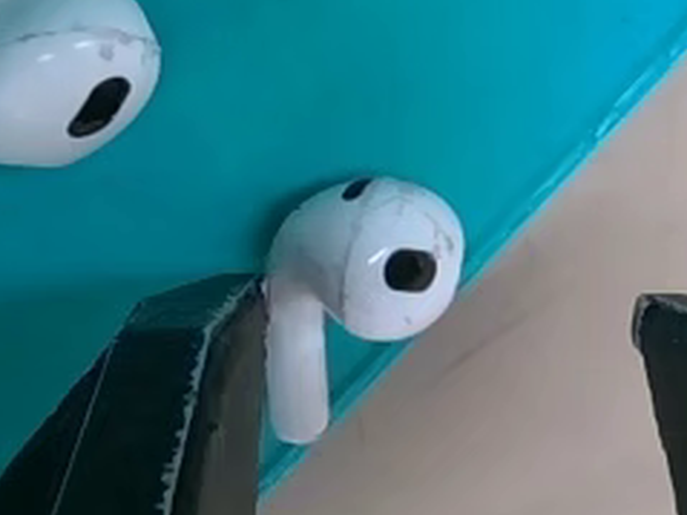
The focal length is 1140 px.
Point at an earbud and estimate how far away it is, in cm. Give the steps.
Pixel: (369, 254)
Endpoints: (278, 235), (383, 342)
Size in the image = sqrt((383 - 278)^2 + (342 - 235)^2) = 150 px
True size ≈ 1.4 cm
Distance from the camera = focal length * true size / size in the image = 1140 * 1.4 / 150 = 10.6 cm
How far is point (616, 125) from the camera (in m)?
0.112
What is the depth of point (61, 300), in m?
0.106
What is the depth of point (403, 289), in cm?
10.0
